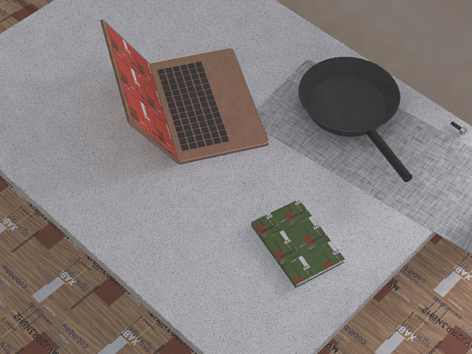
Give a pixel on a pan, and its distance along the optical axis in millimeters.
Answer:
(352,101), 2146 millimeters

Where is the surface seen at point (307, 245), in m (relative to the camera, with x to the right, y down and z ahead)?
(0.150, 0.145, 1.886)

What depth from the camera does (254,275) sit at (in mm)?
1859

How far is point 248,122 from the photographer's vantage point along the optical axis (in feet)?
6.869

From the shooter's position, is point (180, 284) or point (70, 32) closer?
point (180, 284)

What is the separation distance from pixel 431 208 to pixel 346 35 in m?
0.984

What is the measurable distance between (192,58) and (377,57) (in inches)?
30.28

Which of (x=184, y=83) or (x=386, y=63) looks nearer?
(x=184, y=83)

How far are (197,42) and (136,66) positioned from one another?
0.779 ft

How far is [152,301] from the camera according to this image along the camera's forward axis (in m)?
1.820

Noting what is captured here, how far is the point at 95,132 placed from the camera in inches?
82.20

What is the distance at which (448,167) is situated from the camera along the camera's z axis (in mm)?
2032

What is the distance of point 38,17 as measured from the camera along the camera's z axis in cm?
232.0

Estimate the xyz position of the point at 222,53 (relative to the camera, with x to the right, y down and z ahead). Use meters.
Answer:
(-0.034, -0.308, 2.230)

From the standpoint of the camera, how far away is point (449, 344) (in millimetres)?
2588

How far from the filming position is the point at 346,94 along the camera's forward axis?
2.160 m

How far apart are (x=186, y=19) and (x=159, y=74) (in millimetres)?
217

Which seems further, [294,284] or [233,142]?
[233,142]
